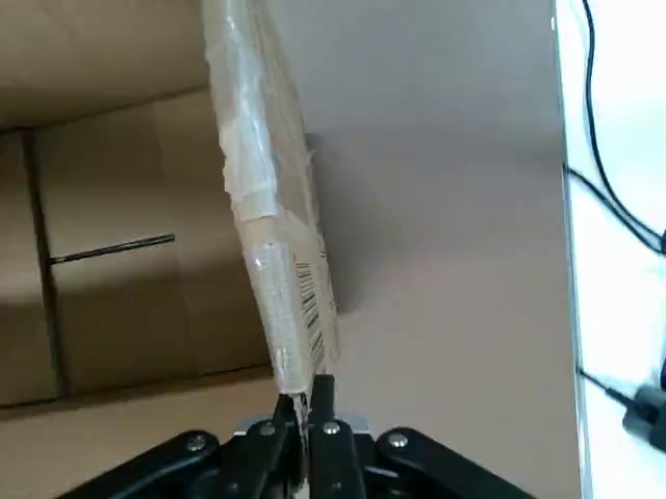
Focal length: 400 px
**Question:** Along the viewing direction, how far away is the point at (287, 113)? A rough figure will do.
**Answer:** approximately 15 centimetres

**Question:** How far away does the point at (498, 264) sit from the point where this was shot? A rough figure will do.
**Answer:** approximately 39 centimetres

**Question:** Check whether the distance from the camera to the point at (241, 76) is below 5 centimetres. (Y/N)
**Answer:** N

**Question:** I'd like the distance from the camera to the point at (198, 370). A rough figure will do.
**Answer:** approximately 32 centimetres

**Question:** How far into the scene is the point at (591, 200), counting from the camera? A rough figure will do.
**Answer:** approximately 40 centimetres

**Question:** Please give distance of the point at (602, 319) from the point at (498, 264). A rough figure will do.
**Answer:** approximately 12 centimetres

